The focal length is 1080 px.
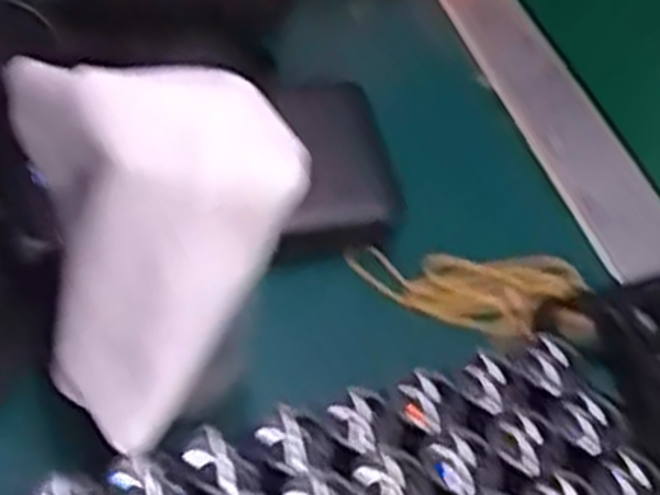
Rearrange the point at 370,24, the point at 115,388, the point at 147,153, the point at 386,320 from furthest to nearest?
the point at 370,24
the point at 386,320
the point at 115,388
the point at 147,153

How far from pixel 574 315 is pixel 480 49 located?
0.160 m

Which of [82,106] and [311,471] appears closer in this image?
[82,106]

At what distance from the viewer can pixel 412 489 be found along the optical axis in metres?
0.337

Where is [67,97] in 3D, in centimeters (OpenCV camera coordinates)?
(-7.5, -4.3, 30.4)

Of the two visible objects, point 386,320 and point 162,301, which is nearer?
point 162,301

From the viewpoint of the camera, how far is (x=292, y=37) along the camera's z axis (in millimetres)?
493

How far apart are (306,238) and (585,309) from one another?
11.3 cm

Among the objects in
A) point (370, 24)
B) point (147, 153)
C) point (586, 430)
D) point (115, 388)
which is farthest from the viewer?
point (370, 24)

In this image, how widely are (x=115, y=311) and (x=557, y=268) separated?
205 millimetres

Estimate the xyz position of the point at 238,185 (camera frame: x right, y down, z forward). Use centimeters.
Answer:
(-2.6, -1.7, 30.1)

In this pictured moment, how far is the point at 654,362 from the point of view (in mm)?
408

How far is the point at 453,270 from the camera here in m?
0.437

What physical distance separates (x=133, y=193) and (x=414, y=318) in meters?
0.161

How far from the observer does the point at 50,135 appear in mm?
313

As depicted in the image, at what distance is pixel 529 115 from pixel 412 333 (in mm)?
145

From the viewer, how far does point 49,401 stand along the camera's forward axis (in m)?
0.358

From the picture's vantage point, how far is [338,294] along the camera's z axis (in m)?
0.421

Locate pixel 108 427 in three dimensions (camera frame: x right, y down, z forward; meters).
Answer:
(-0.068, 0.055, 0.329)

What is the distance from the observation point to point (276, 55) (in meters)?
0.478

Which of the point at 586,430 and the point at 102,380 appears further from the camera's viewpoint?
the point at 586,430

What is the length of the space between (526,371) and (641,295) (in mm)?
90

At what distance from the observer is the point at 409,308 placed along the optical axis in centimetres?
42.4
